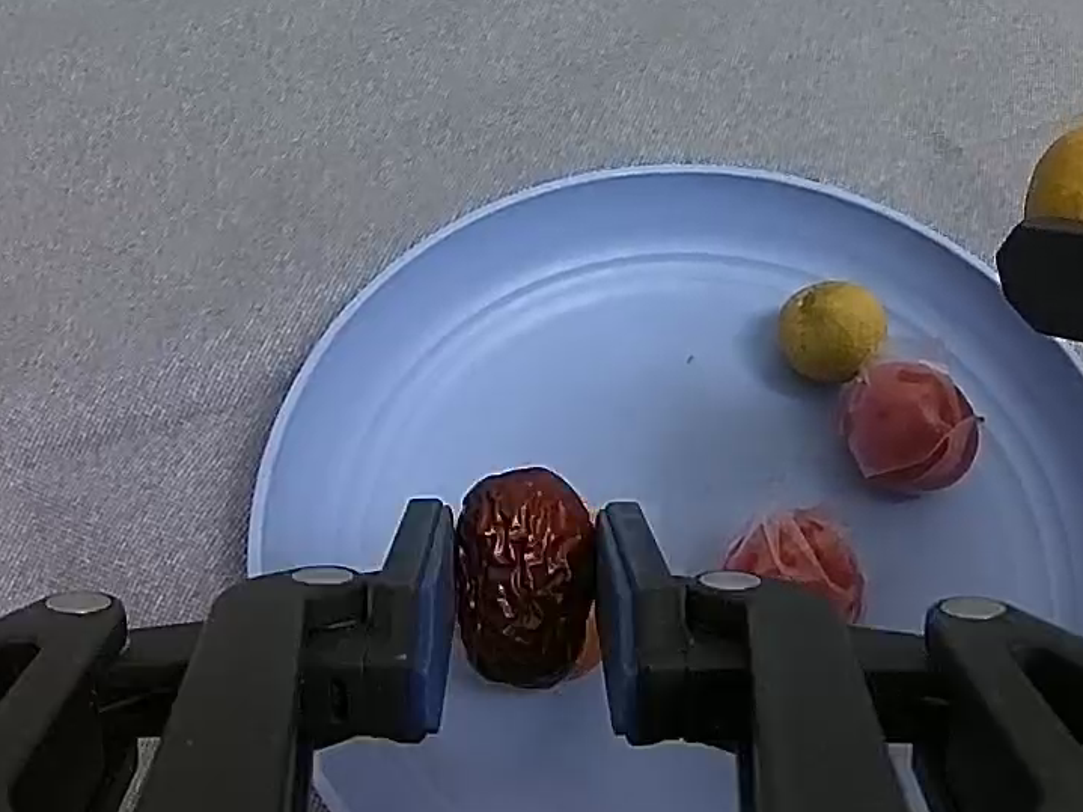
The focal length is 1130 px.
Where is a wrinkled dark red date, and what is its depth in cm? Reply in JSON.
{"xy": [527, 577], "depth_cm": 14.4}
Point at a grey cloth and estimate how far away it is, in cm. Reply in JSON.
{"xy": [38, 231], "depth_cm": 29.8}
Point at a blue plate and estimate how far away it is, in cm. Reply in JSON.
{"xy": [565, 291], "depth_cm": 28.2}
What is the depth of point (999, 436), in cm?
26.0
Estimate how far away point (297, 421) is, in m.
0.238
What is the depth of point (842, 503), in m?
0.253
